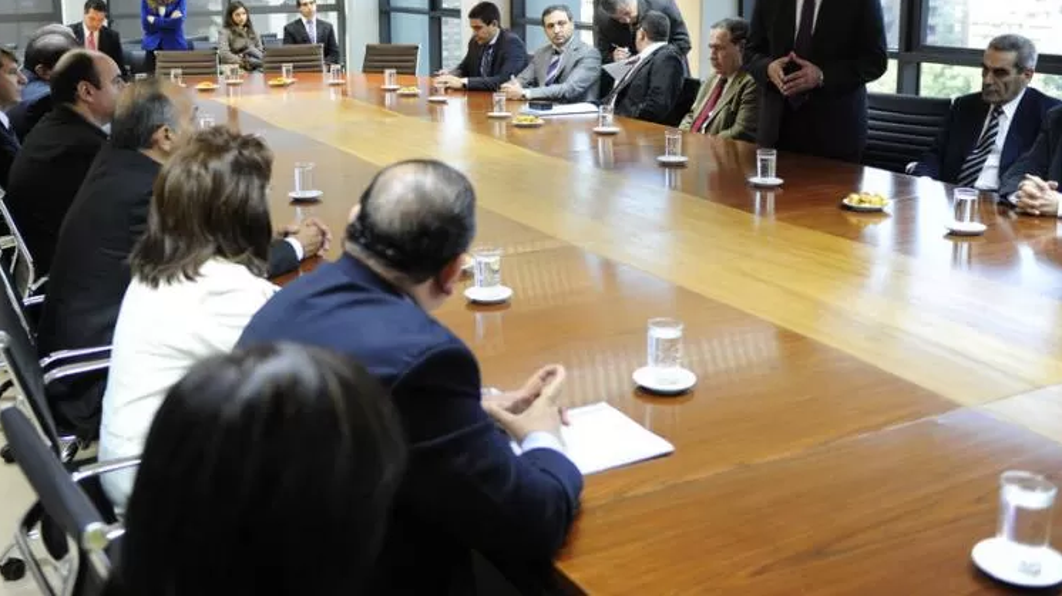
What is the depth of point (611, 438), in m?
1.89
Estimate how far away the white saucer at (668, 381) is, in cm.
212.7
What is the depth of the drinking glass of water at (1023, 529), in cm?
146.8
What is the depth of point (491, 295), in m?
2.68
